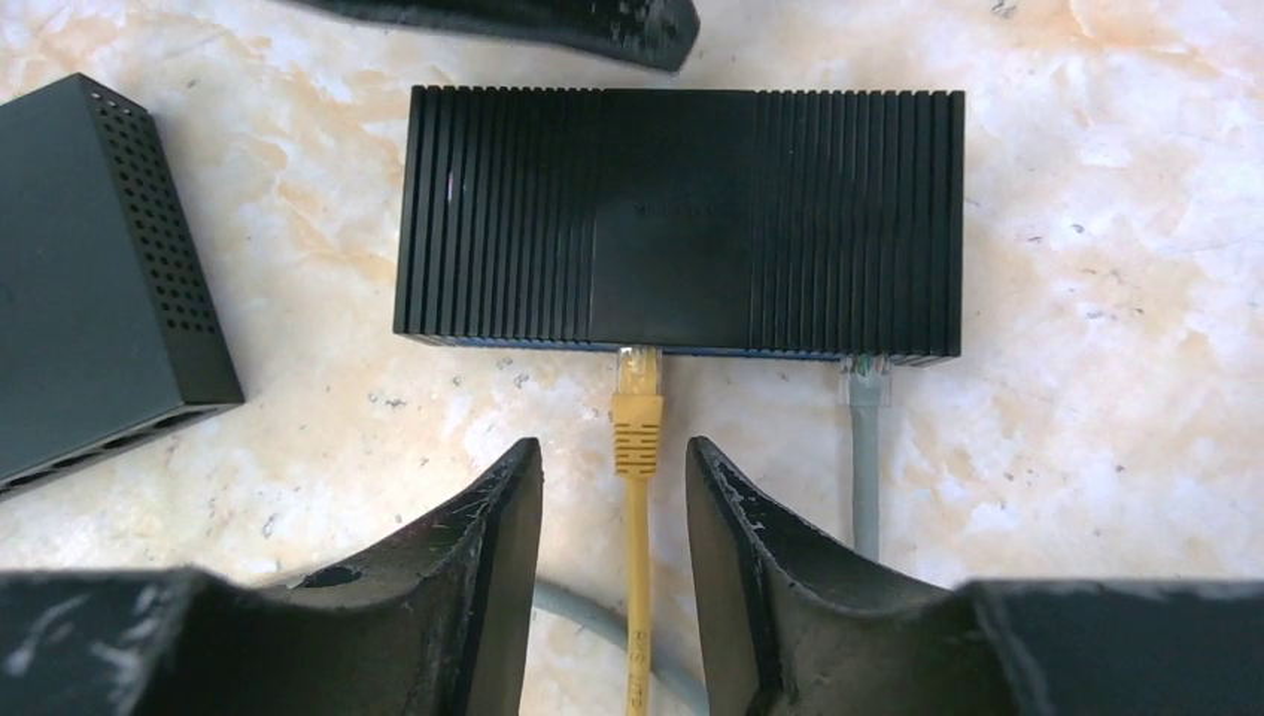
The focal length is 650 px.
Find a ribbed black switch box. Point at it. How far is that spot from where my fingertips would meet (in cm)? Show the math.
Where the fingertips would meet: pixel (615, 451), depth ≈ 14.9 cm
Ribbed black switch box: pixel (690, 223), depth ≈ 15.9 cm
Forward = object depth - fingertip depth = 15.9 - 14.9 = 1.0 cm
Right of the fingertips ≈ 1.8 cm
Down from the fingertips ≈ -5.5 cm
Straight-line distance = sqrt(forward^2 + right^2 + down^2) = sqrt(1.0^2 + 1.8^2 + (-5.5)^2) = 5.9 cm
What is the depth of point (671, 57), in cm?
13.7
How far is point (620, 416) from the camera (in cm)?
16.6
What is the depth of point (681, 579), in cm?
17.9
